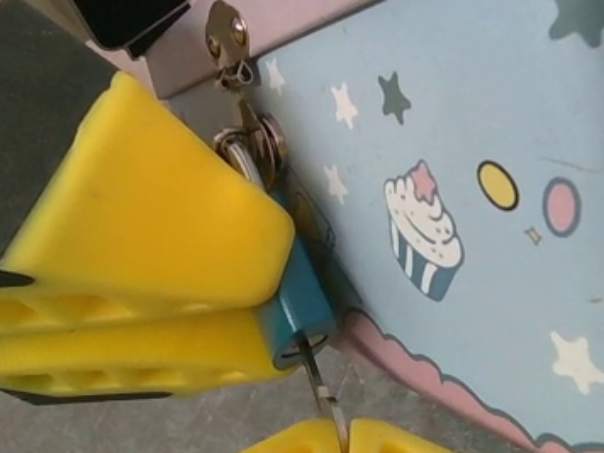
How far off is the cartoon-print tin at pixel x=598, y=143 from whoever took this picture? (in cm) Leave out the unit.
5.8
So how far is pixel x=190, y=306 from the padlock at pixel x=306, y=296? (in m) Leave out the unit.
0.018
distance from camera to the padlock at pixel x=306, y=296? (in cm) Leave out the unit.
10.7
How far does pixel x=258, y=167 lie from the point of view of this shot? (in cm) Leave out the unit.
12.2
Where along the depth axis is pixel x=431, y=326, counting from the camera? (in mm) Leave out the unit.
92
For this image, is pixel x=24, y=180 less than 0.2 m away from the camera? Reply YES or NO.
YES
